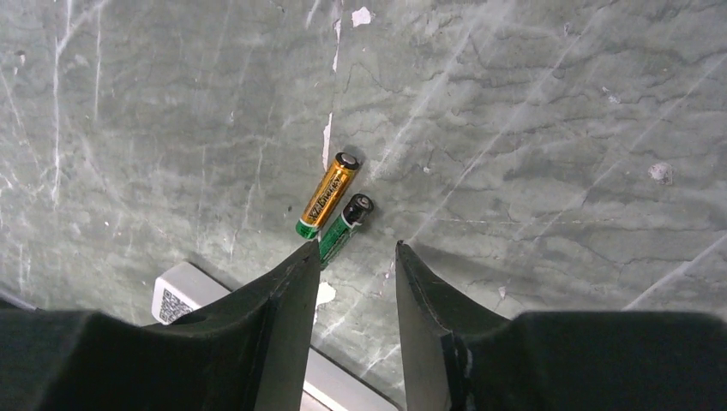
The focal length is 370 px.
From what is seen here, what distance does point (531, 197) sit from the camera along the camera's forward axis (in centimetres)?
13.4

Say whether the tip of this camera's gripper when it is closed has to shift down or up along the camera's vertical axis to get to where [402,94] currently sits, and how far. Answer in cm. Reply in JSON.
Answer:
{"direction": "up", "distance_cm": 5.9}

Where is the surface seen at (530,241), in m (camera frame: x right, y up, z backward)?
(0.060, -0.014, -0.139)

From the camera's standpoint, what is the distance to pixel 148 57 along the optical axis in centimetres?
17.4

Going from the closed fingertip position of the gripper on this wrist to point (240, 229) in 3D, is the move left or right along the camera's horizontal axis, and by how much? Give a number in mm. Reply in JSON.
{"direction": "left", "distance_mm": 62}

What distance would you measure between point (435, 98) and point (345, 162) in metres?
0.04

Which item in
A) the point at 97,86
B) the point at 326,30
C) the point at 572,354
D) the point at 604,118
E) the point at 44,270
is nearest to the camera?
the point at 572,354

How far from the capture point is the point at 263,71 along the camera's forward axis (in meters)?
0.15

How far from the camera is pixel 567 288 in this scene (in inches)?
5.53

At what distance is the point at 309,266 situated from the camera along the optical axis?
12.6 cm

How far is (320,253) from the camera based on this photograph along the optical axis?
0.17m

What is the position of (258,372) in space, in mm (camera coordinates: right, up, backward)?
(-21, -32, -71)

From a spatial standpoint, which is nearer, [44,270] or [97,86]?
[97,86]

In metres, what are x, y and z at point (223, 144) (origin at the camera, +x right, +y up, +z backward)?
(-0.070, 0.028, -0.177)

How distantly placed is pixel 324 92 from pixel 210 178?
0.264 feet

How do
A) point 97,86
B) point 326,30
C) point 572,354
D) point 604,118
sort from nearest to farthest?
point 572,354 → point 604,118 → point 326,30 → point 97,86

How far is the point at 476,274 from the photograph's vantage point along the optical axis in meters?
0.15

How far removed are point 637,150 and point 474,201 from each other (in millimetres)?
54

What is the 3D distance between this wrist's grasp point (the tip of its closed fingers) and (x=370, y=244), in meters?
0.02

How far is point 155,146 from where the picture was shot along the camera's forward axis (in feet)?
0.64

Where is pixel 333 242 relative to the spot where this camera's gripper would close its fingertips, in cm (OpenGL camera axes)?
(-1.0, 0.2, -1.4)

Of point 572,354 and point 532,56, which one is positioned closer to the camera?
point 572,354

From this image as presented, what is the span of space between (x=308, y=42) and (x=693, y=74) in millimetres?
125

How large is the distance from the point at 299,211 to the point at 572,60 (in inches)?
4.82

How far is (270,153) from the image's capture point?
6.63 inches

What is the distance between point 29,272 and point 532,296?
374mm

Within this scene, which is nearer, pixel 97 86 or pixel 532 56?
pixel 532 56
